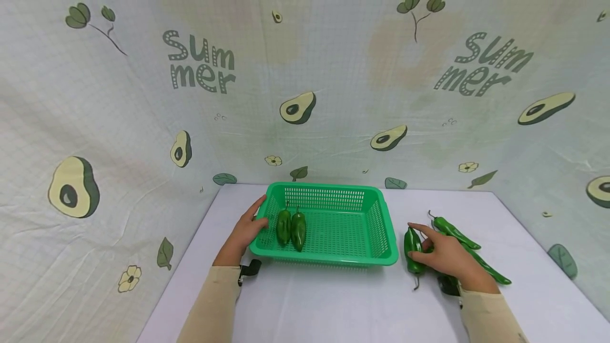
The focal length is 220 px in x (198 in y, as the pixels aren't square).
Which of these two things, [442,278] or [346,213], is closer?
[442,278]

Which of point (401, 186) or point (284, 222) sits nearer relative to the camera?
point (284, 222)

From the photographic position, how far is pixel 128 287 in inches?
16.84

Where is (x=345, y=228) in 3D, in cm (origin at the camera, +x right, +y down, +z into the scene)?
(12.4, 19.2, 66.3)

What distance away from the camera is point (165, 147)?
53.2 cm

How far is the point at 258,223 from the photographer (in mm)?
538

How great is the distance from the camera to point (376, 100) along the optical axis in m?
0.536

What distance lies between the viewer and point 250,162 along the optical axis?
74.2cm

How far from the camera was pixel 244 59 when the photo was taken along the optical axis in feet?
1.551

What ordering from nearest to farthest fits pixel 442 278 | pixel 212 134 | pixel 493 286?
pixel 493 286 < pixel 442 278 < pixel 212 134

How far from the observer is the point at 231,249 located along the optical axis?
480 mm

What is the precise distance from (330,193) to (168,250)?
467mm

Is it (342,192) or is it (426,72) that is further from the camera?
(342,192)

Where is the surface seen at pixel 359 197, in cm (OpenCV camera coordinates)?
(17.3, 9.1, 68.2)

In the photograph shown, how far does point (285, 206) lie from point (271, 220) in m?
0.096

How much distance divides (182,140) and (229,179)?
0.910 ft

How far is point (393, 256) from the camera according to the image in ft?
1.607

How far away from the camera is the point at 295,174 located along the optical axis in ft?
2.552

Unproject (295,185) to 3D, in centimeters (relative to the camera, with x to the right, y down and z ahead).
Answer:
(-2.6, 4.7, 67.7)

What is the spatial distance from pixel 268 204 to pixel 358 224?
28.5 centimetres

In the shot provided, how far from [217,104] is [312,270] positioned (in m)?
0.542

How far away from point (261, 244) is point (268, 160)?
30.3 centimetres

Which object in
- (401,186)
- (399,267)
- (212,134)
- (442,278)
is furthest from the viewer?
(401,186)
